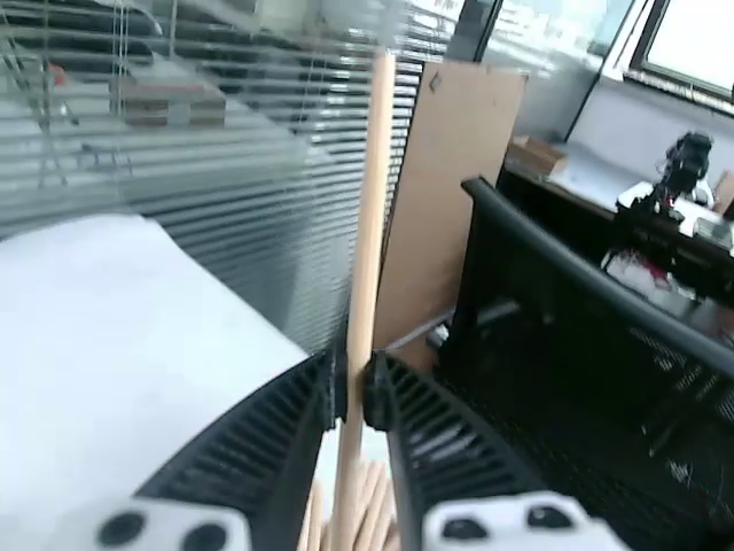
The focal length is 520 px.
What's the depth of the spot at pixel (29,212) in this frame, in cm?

That's 60.0 cm.

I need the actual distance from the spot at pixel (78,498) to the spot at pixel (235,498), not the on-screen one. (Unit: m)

0.360 m

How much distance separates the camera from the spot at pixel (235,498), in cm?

About 8.4 cm from the camera.

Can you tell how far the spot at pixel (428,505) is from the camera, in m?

Roughly 0.081 m from the viewpoint.

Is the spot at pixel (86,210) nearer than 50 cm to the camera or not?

No.

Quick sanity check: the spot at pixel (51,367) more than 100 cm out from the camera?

No.

